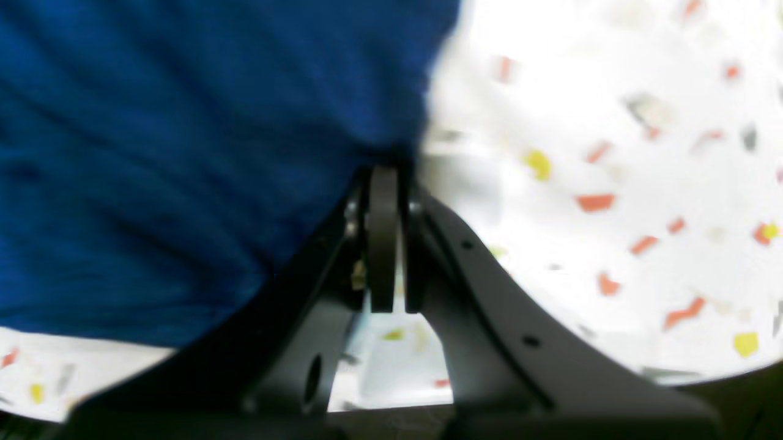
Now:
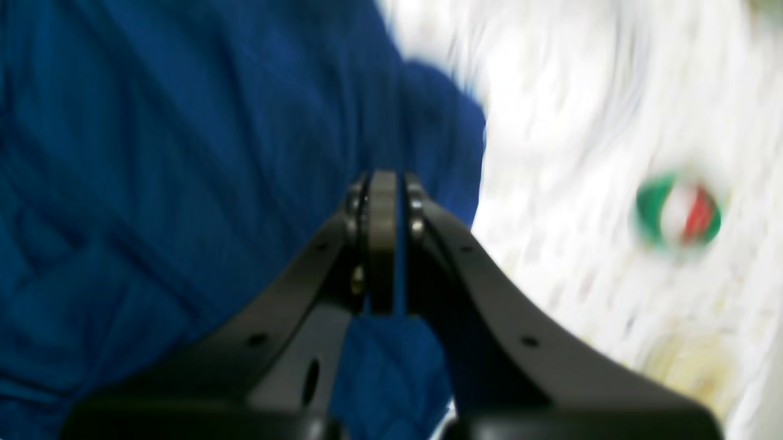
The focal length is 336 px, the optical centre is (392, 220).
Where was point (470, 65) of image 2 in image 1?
out of view
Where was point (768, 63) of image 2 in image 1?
out of view
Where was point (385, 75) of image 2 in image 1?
out of view
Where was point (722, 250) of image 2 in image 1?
out of view
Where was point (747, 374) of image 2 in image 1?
out of view
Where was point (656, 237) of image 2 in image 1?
out of view
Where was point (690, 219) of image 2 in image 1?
out of view
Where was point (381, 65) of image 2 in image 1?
out of view
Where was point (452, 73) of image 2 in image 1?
out of view
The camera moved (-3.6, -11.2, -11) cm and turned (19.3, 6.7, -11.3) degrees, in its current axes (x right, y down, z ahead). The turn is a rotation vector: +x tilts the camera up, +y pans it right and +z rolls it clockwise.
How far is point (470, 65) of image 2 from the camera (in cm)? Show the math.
Match in image 1: out of view, so can't triangulate
Depth by eye: about 21.8 cm
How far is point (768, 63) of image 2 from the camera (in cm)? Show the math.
Match in image 1: out of view, so can't triangulate
Depth by eye: about 22.7 cm
